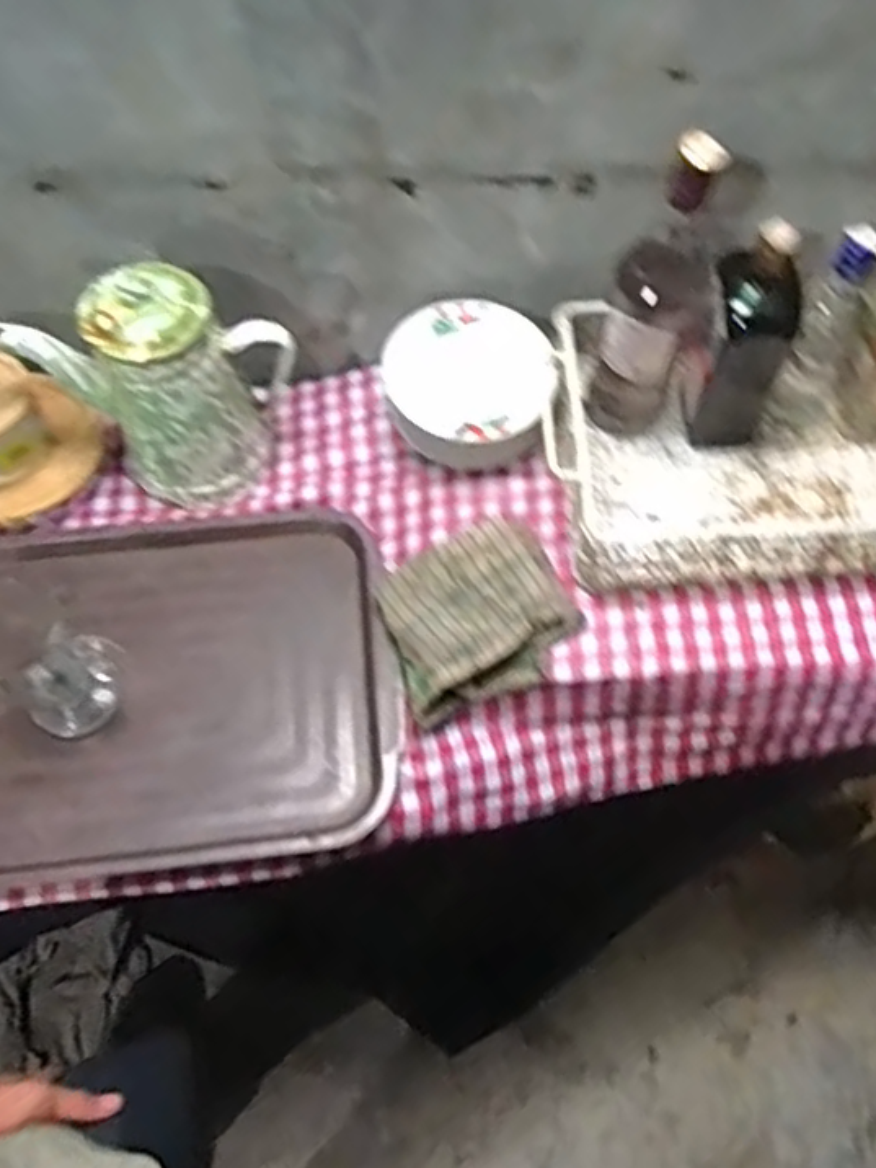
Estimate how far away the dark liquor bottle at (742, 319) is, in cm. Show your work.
Opposite edges: (774, 217), (729, 447)
Real size ≈ 19.4 cm
Apparent size = √((774 - 729)² + (447 - 217)²) = 234 px
Focal length ≈ 970 px
Depth = focal length · real size / apparent size = 970 · 19.4 / 234 = 80.4 cm
